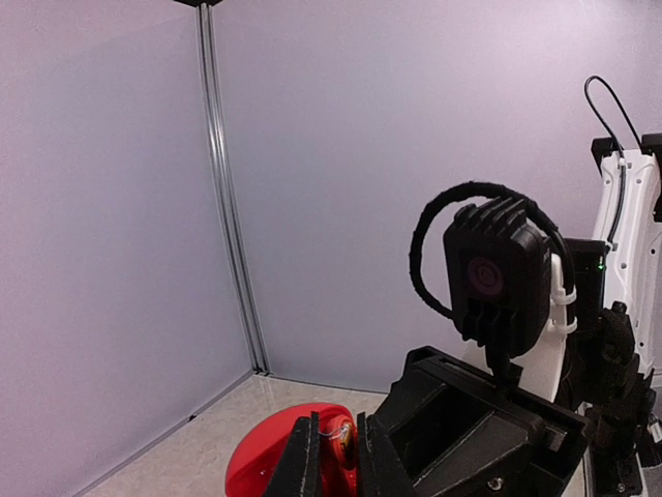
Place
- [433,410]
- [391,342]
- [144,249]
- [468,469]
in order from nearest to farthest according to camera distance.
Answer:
[468,469], [433,410], [144,249], [391,342]

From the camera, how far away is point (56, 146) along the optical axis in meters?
0.479

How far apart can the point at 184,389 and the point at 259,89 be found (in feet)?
2.217

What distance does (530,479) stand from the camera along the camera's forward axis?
0.114 meters

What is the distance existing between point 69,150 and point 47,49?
0.651 feet

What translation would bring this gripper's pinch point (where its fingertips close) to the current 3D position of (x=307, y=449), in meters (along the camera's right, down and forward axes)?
(-0.007, -0.005, -0.020)

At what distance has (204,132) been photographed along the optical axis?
79.9 centimetres

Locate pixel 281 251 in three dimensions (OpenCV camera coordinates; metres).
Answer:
(-0.113, 0.004, 0.817)

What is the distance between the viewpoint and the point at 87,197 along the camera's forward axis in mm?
539

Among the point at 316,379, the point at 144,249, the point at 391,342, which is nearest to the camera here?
the point at 144,249

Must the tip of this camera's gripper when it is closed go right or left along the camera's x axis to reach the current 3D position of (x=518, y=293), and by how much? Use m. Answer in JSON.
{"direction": "right", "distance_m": 0.060}

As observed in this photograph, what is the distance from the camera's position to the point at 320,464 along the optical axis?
0.082 metres

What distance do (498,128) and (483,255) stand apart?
54.4 cm

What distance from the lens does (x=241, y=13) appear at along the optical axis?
0.729m

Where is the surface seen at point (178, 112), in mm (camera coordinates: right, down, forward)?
(-342, -304, 726)

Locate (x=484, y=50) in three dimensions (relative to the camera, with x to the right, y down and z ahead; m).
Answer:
(0.265, -0.346, 0.533)

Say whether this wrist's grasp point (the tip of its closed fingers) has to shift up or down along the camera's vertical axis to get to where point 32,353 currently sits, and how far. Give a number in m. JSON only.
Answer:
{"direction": "down", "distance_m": 0.115}

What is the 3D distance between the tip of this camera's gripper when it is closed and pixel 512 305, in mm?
69

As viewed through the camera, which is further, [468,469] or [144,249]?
[144,249]

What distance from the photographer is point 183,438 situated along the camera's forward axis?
0.593m

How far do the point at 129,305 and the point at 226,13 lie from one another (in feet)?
2.328

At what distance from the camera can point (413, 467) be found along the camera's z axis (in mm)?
135

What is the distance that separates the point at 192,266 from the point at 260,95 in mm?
404

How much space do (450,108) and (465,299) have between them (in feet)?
1.824

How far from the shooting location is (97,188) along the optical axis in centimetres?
55.7

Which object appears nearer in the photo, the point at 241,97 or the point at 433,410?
the point at 433,410

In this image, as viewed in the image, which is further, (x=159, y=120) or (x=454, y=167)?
(x=159, y=120)
